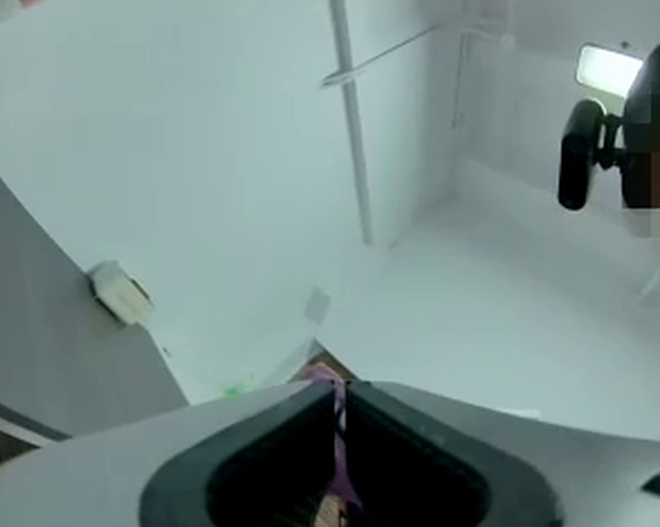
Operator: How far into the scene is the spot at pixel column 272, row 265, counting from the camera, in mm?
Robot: About 1756 mm.
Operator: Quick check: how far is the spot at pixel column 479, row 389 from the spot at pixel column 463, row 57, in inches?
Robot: Around 82.0 in, point to point.
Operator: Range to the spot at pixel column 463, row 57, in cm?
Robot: The camera is 185.9 cm from the spot at pixel column 463, row 57.
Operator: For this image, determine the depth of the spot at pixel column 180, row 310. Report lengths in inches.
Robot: Approximately 58.1 in.
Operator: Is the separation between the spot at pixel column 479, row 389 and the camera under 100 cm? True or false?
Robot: false
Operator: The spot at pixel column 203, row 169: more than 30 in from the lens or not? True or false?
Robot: true
